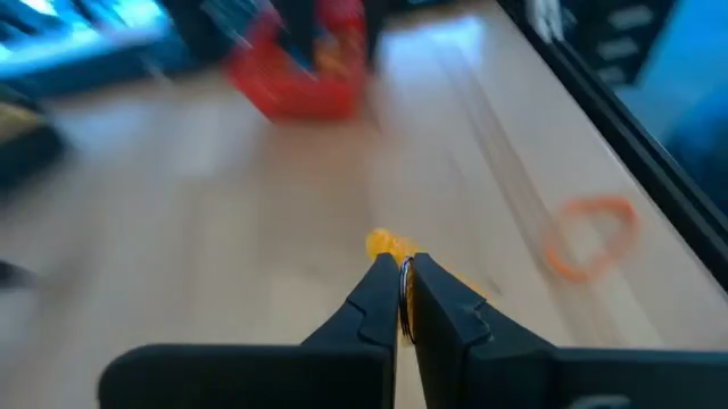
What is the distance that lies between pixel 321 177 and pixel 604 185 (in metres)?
0.215

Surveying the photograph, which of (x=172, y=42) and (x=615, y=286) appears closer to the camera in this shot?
(x=615, y=286)

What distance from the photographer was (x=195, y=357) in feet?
0.115

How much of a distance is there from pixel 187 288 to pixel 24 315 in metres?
0.132

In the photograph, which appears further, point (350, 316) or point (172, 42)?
point (172, 42)

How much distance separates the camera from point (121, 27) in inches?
17.10

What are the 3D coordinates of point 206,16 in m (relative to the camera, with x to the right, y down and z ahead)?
(-0.180, -0.214, 0.408)

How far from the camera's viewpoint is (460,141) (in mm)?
310

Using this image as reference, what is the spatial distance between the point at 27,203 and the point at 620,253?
19.98 inches

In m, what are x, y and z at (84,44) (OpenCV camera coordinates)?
(-0.330, -0.191, 0.425)

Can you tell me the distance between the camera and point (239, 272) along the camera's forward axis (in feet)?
0.888

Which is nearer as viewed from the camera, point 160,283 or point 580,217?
point 580,217

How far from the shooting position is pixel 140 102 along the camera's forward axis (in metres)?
0.425

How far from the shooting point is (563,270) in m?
0.233

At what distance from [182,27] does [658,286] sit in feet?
1.597

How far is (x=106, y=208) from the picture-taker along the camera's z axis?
0.333 m

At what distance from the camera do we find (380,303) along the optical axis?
7.3 cm
